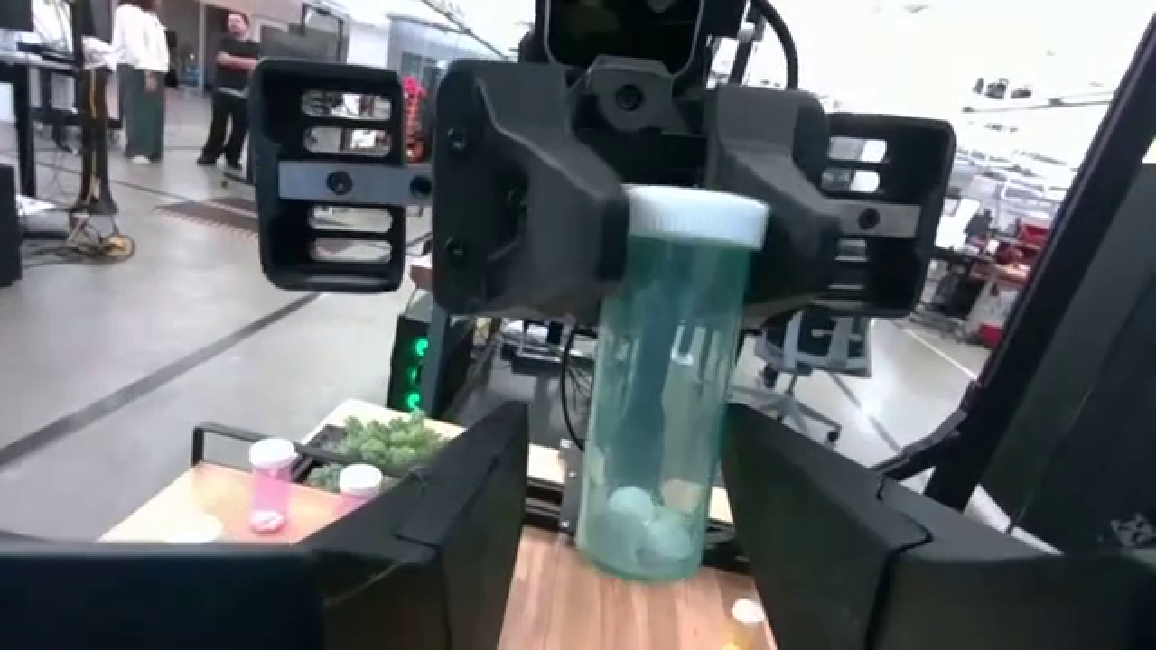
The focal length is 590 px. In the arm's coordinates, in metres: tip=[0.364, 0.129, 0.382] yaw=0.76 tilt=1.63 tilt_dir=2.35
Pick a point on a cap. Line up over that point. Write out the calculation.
Cap: at (698, 217)
Going straight down, the gripper lands at: (635, 431)
Offset right in the image ≈ 0.000 m
Offset up in the image ≈ -0.003 m
Image right, in the arm's axes = (cos(yaw), sin(yaw)) = (cos(0.76), sin(0.76)) = (0.725, 0.689)
Image up, in the arm's axes = (-sin(yaw), cos(yaw)) = (-0.689, 0.725)
Move = offset right · image right + offset up · image up = 0.000 · (0.725, 0.689) + (-0.003) · (-0.689, 0.725) = (0.002, -0.002) m
New position = tip + move = (0.364, 0.129) + (0.002, -0.002) = (0.366, 0.127) m
Length of the move = √(0.002² + (-0.002)²) = 0.003 m
Lined up to begin with (within 0.02 m)? 0.003 < 0.02, so yes
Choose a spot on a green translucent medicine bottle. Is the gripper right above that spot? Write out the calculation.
Green translucent medicine bottle: at (660, 387)
Going straight down, the gripper lands at: (635, 431)
Offset right in the image ≈ 0.000 m
Offset up in the image ≈ -0.007 m, after correcting for the viewing angle (in raw pixels, the point is above the landing spot)
Image right, in the arm's axes = (cos(yaw), sin(yaw)) = (cos(0.76), sin(0.76)) = (0.725, 0.689)
Image up, in the arm's axes = (-sin(yaw), cos(yaw)) = (-0.689, 0.725)
Move = offset right · image right + offset up · image up = 0.000 · (0.725, 0.689) + (-0.007) · (-0.689, 0.725) = (0.005, -0.005) m
New position = tip + move = (0.364, 0.129) + (0.005, -0.005) = (0.369, 0.124) m
Length of the move = √(0.005² + (-0.005)²) = 0.007 m
Lined up (within 0.02 m)? 0.007 < 0.02, so yes
